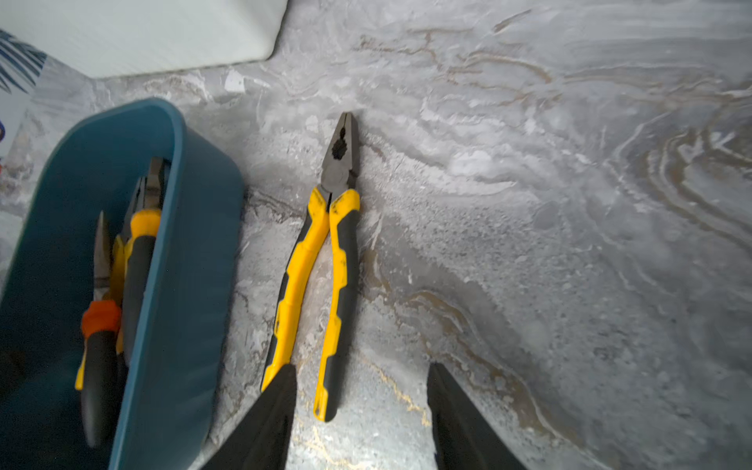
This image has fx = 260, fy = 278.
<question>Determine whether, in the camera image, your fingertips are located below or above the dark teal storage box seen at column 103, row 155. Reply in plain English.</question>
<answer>The fingertips appear below the dark teal storage box seen at column 103, row 155 in the camera image.</answer>
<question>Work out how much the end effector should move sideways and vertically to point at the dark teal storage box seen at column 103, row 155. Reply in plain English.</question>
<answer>For a straight-on approach to the dark teal storage box seen at column 103, row 155, shift the end effector 9.0 in left and 1.6 in up.</answer>
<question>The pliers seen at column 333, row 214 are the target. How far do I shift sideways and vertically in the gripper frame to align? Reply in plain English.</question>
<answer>To line the gripper up with the pliers seen at column 333, row 214 in its own frame, it should move 0.8 in left and 0.9 in up.</answer>
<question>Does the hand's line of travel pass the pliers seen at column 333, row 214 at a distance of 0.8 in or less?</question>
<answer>no</answer>
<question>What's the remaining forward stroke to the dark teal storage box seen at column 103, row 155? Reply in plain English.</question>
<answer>Measured along the approach axis, the fingertips are short of the dark teal storage box seen at column 103, row 155 by 6.5 in.</answer>
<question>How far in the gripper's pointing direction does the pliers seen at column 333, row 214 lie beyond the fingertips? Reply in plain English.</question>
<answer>The forward offset of the pliers seen at column 333, row 214 from the gripper's fingertips along the tool axis is 3.5 in.</answer>
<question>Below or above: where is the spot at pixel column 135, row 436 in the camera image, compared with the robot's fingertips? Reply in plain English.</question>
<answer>The spot at pixel column 135, row 436 appears below the robot's fingertips in the camera image.</answer>
